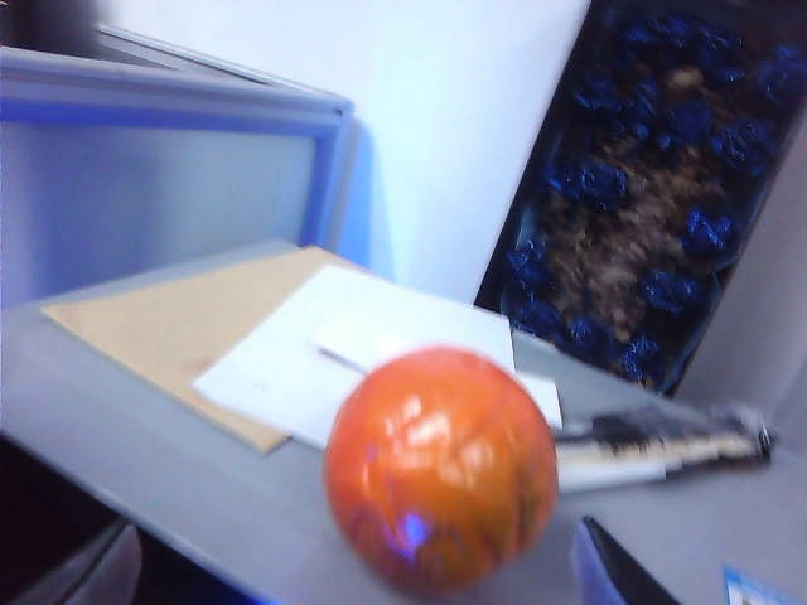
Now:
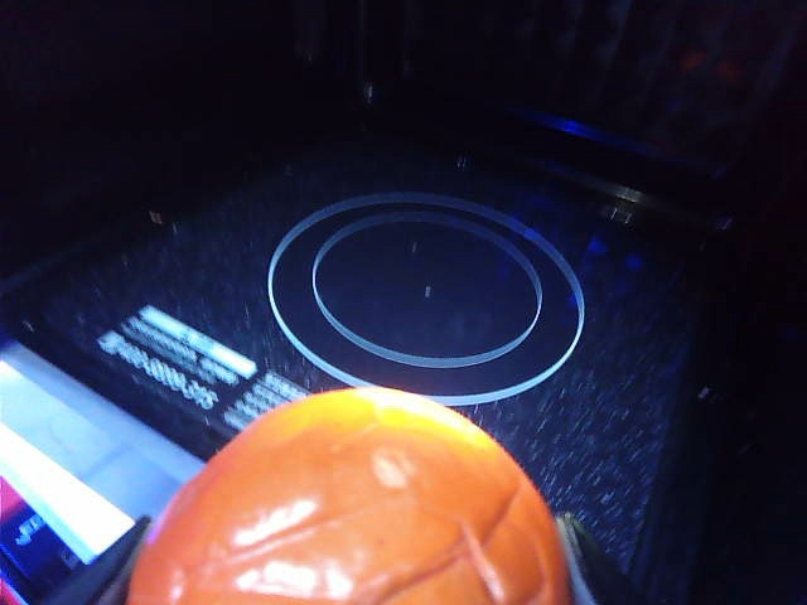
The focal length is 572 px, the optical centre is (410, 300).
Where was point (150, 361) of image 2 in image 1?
out of view
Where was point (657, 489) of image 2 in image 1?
out of view
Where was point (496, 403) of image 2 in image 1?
out of view
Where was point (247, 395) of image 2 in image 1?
out of view
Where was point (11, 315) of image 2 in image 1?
out of view
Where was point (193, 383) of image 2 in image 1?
out of view
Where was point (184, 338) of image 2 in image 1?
out of view
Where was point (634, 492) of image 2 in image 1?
out of view
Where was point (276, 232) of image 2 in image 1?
out of view
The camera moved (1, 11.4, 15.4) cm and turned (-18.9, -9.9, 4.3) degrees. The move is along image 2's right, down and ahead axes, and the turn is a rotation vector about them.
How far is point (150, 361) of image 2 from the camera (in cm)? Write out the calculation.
Same point in image 1: out of view, so can't triangulate
Depth ≈ 24.1 cm
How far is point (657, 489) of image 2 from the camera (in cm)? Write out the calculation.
Same point in image 1: out of view, so can't triangulate
Depth ≈ 21.8 cm
